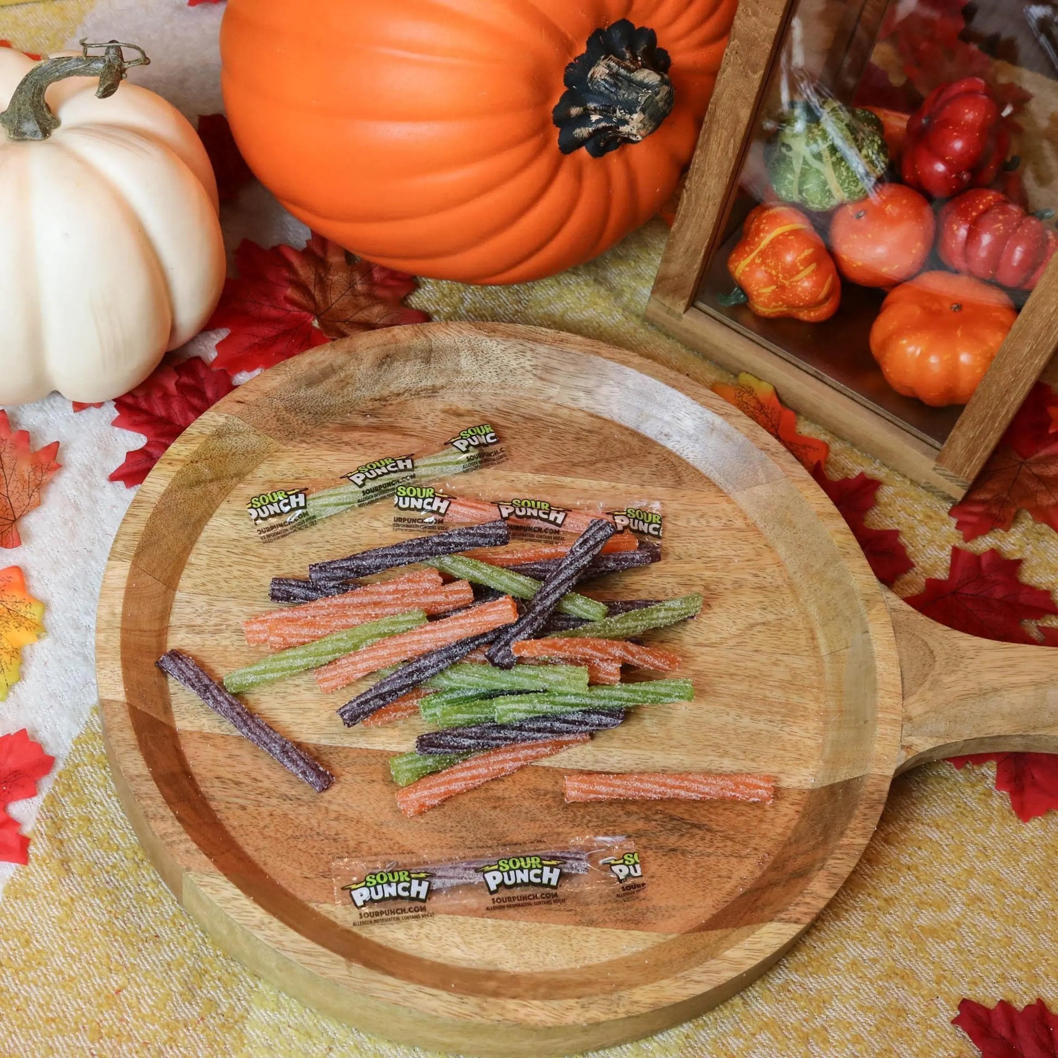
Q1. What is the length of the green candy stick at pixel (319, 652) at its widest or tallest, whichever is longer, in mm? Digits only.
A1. 81

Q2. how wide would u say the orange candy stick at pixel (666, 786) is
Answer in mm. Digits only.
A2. 10

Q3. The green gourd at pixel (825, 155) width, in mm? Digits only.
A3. 49

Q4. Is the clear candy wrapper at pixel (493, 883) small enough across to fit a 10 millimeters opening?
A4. no

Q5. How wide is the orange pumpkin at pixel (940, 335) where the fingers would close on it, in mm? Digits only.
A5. 58

